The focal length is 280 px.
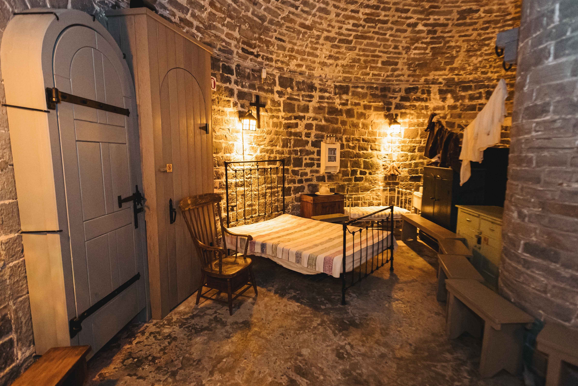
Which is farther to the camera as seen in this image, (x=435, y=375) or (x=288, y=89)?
(x=288, y=89)

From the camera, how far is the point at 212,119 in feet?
13.4

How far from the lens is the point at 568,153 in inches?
73.6

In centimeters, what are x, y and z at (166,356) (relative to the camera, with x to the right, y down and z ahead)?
(-103, 137, 243)

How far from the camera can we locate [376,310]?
3.13m

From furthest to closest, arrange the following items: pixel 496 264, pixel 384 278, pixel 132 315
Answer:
pixel 384 278 > pixel 496 264 > pixel 132 315

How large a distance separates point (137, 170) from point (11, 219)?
0.99 metres

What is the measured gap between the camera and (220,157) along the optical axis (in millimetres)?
4308

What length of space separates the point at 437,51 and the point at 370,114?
5.54 ft

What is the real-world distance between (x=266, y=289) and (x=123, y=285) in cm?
166

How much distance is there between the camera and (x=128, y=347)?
2.53 metres

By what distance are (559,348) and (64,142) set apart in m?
3.38

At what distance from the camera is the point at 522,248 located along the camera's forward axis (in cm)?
221

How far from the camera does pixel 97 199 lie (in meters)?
2.20

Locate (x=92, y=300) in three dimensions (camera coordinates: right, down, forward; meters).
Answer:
(-1.48, 0.80, 2.19)

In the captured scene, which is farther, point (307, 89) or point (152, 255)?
point (307, 89)

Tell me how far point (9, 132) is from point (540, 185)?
3586 millimetres

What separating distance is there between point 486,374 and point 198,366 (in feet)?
7.36

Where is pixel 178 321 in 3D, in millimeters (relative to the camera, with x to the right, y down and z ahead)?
(-1106, 1289, 2906)

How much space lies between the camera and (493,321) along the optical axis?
2.05 m

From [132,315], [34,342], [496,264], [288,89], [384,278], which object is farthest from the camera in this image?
[288,89]

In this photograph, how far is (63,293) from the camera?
1.93 meters
